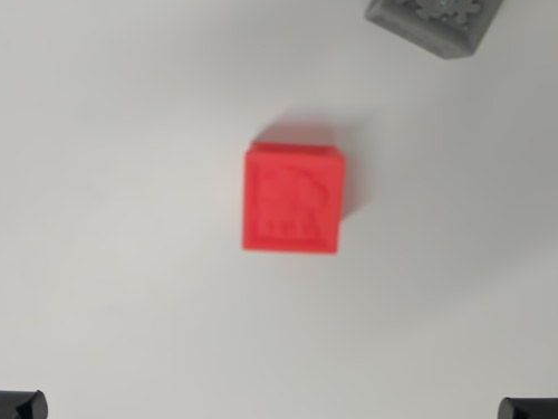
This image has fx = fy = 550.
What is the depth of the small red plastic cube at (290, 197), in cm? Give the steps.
Real span ≈ 5.4 cm
Endpoints: (246, 195), (342, 201)
Span in pixels = sqrt((342 - 246)^2 + (201 - 195)^2) = 96 px
Distance = focal length * real span / span in pixels = 550 * 5.4 / 96 = 30.9 cm
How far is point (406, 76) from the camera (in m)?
0.333
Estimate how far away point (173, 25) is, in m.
0.326
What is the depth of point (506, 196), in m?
0.353
